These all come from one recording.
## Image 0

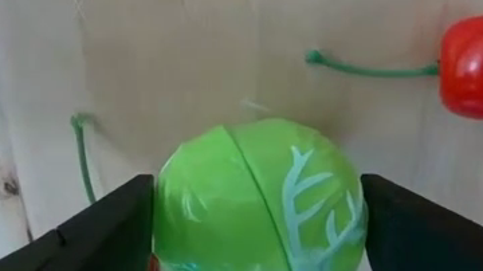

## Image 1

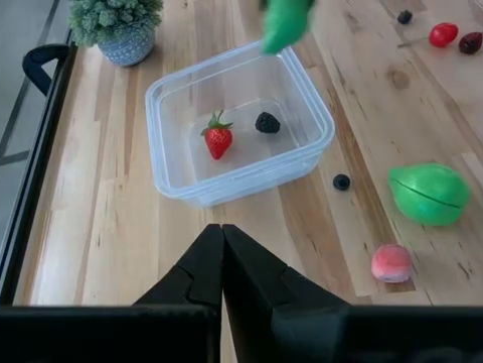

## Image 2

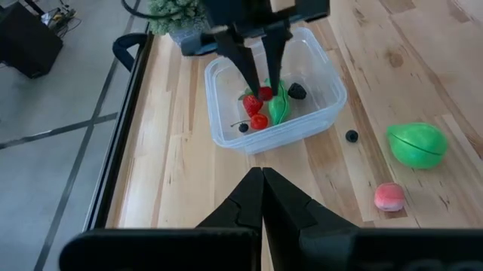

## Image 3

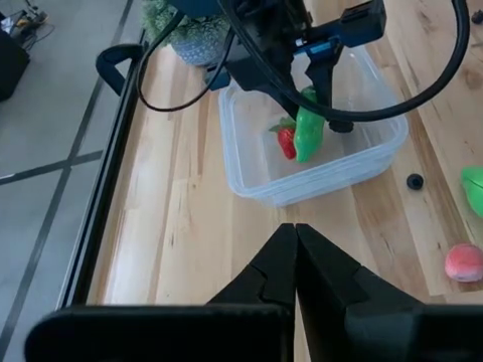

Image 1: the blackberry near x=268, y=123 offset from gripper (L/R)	right: 6.8 centimetres
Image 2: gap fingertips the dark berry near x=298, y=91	27.4 centimetres
